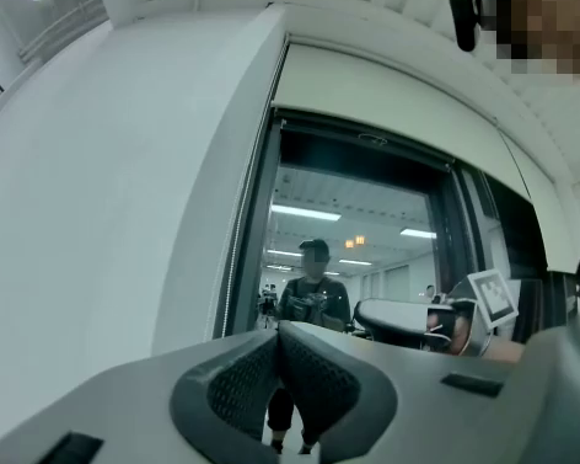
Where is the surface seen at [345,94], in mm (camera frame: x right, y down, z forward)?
(227, -541, 624)

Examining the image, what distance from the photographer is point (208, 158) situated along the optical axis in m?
0.237

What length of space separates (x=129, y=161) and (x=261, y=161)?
0.373 m

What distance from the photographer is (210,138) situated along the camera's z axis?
0.767ft

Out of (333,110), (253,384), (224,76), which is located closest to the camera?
(253,384)

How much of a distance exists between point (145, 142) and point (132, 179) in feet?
0.208

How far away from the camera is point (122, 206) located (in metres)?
0.178

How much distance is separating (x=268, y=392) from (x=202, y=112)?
34.8cm

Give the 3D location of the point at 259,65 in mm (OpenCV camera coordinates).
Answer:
(-73, -449, 398)

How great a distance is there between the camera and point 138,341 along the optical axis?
0.468ft

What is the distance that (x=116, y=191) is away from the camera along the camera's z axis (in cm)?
18.0

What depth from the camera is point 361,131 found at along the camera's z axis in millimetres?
609

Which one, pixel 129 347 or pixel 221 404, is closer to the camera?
pixel 221 404

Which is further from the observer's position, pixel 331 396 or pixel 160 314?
pixel 160 314

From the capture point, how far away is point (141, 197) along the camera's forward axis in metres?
0.186

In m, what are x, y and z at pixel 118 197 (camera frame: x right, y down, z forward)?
(-0.217, -0.046, 0.179)

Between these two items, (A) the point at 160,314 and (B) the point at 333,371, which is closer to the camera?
(B) the point at 333,371

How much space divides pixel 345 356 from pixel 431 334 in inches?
6.71

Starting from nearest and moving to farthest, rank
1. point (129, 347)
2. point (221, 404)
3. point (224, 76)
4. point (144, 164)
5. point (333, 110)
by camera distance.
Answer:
1. point (221, 404)
2. point (129, 347)
3. point (144, 164)
4. point (224, 76)
5. point (333, 110)

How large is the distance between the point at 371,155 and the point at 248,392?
77.6cm

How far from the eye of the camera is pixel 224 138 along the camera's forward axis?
0.927ft

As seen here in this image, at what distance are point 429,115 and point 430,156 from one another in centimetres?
23.4

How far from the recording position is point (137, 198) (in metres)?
0.184
